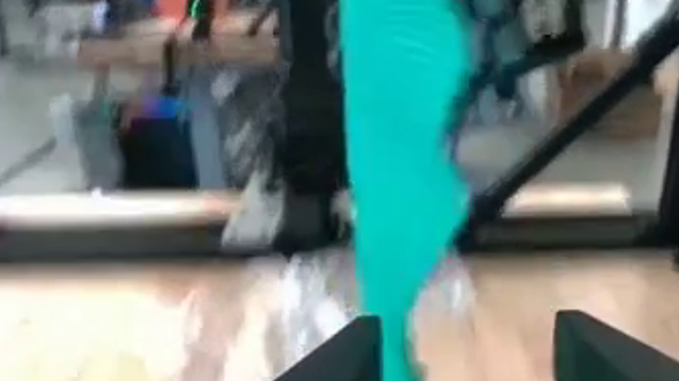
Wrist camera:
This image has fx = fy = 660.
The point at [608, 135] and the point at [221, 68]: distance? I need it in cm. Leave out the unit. 236.3
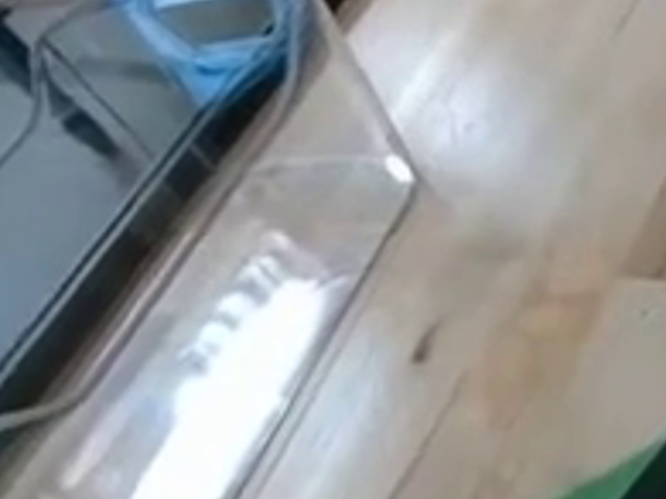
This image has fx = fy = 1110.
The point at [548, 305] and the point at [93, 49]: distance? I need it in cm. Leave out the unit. 27.3
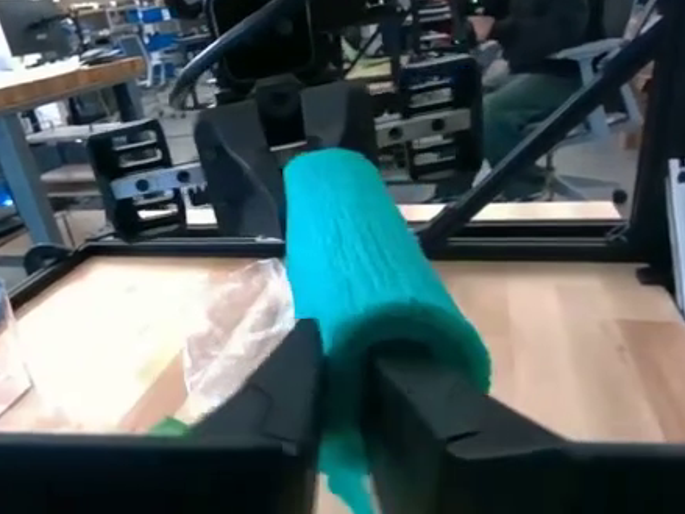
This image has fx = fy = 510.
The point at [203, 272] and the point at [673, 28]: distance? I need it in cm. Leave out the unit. 54.9
